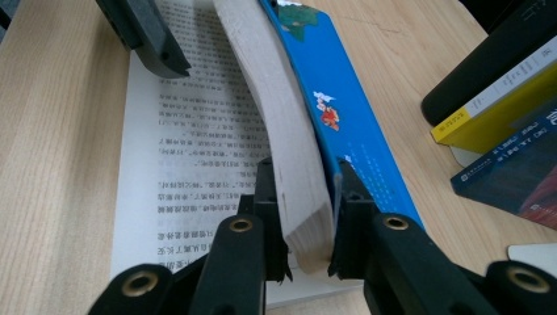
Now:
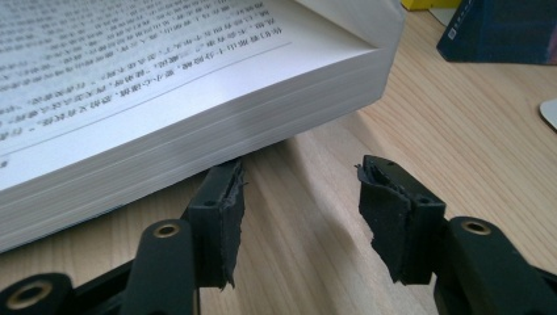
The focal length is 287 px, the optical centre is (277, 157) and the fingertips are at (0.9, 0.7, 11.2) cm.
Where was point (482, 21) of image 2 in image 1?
[487, 179]
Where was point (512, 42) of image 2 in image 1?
[501, 196]
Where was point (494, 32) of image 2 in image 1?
[492, 187]
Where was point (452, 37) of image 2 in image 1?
[463, 180]
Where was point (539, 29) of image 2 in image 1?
[519, 194]
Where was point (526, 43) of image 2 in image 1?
[508, 199]
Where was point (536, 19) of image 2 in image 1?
[520, 188]
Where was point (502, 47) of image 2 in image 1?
[493, 197]
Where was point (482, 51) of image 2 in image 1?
[480, 195]
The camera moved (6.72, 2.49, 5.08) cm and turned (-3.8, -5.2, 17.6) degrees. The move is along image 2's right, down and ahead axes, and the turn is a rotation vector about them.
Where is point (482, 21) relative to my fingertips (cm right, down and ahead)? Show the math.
Same point in image 1: (487, 179)
Lens distortion: small
With the camera's turn undone = (487, 179) rotated by (3.8, 5.2, -17.6) degrees = (524, 87)
Disparity in y = 87 - 21 = 66 px
Pixels from centre = 87 - 157 = -70 px
Depth = (focal length * move down - pixels from centre * move ahead) / disparity = (287 * 2.49 - (-70) * 5.08) / 66 = (714.63 - (-355.6)) / 66 = 1070.23 / 66 = 16.2 cm
Right of the camera ≈ 11.7 cm
Down from the camera ≈ -7.8 cm
From the fingertips = (right, down, depth) - fingertips = (11.7, -7.8, 16.2) - (0.9, 0.7, 11.2) = (10.8, -8.5, 5.0) cm
Would the fingertips close on that exact spot? no
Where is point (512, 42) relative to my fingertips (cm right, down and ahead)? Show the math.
Same point in image 1: (501, 196)
Lens distortion: small
With the camera's turn undone = (501, 196) rotated by (3.8, 5.2, -17.6) degrees = (545, 100)
Disparity in y = 100 - 42 = 58 px
Pixels from centre = 100 - 157 = -57 px
Depth = (focal length * move down - pixels from centre * move ahead) / disparity = (287 * 2.49 - (-57) * 5.08) / 58 = (714.63 - (-289.56)) / 58 = 1004.19 / 58 = 17.3 cm
Right of the camera ≈ 14.4 cm
Down from the camera ≈ -7.0 cm
From the fingertips = (right, down, depth) - fingertips = (14.4, -7.0, 17.3) - (0.9, 0.7, 11.2) = (13.5, -7.7, 6.1) cm
Would the fingertips close on that exact spot? no
